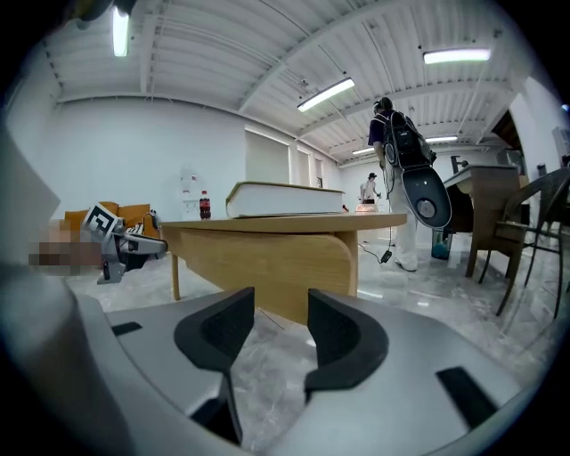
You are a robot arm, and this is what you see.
1. For this image, determine the depth of pixel <229, 158>.
About 2.45 metres.
2. Is pixel <386, 304> or is pixel <265, 105> the farther one from the camera?
Pixel <265, 105>.
3. Determine the additional camera distance of pixel <348, 158> over pixel <330, 120>.
About 2.35 metres.
4. What distance separates pixel <296, 137> from the camera?
About 3.56 metres.
